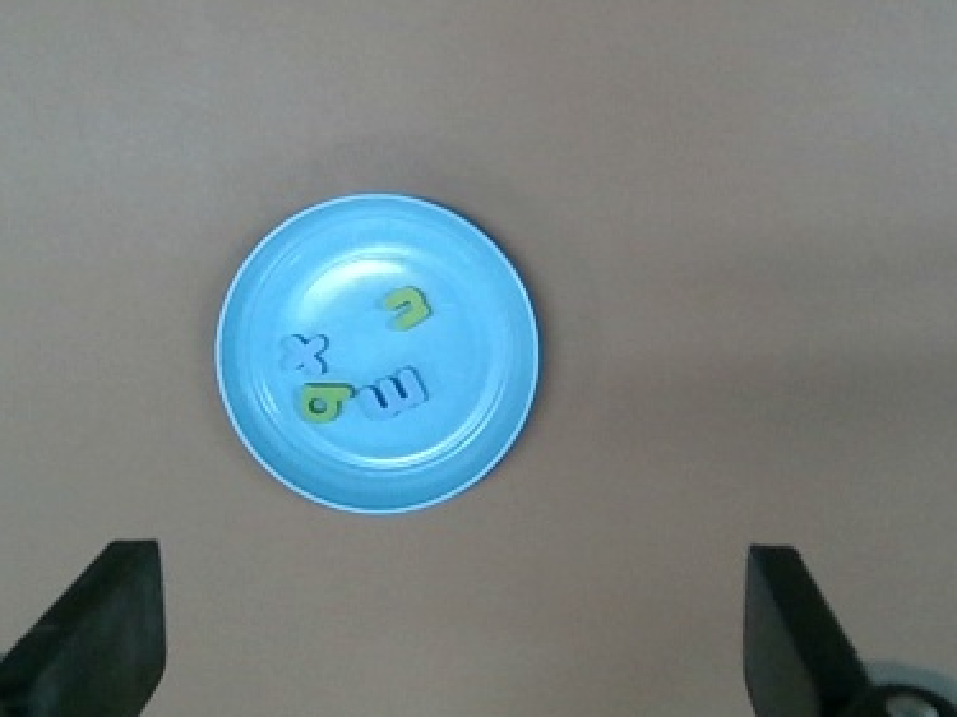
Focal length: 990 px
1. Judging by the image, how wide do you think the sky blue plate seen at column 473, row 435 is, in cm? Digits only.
20.1
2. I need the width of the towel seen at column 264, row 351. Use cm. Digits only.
not in frame
